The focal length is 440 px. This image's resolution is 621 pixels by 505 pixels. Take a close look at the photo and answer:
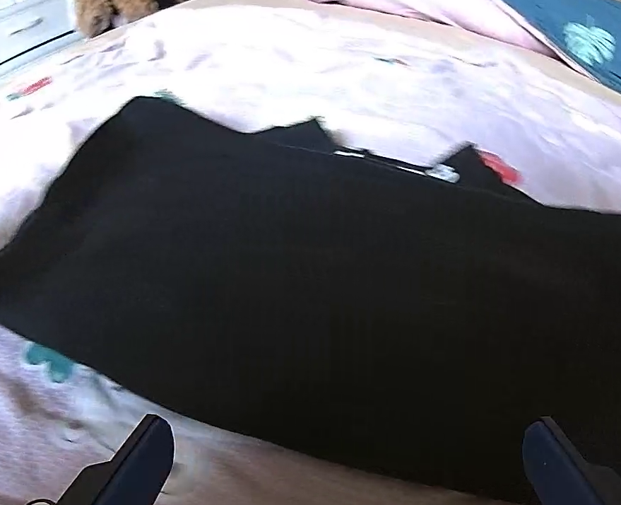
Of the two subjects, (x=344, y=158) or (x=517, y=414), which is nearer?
(x=517, y=414)

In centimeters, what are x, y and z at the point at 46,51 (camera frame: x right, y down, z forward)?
(-100.0, -77.9, 128.4)

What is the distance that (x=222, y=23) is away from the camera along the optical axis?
2.025 ft

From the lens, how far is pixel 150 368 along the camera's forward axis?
180mm

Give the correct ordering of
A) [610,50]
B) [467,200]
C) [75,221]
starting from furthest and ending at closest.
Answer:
1. [610,50]
2. [467,200]
3. [75,221]

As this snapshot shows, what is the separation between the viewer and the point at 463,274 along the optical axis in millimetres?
226

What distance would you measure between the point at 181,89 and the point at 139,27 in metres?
0.372

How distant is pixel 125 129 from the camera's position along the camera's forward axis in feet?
0.986

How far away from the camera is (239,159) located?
11.76 inches

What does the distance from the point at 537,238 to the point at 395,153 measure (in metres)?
0.145

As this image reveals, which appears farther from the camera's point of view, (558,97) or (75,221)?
(558,97)

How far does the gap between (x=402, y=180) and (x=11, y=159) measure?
14.33 inches

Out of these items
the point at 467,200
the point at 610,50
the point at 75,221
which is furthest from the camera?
the point at 610,50

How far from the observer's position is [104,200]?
0.864 feet

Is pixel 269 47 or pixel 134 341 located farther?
pixel 269 47

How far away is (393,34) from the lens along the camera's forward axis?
0.618m

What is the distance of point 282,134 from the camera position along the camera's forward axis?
0.338m

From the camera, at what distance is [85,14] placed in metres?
1.320

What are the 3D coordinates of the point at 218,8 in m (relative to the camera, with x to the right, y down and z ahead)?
(-0.160, -0.413, 0.637)

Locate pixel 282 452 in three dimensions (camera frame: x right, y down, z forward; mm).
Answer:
(-12, 79, 159)

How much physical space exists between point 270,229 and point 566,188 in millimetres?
266

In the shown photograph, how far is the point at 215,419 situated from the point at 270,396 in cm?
2.5

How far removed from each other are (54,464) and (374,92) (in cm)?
44.7
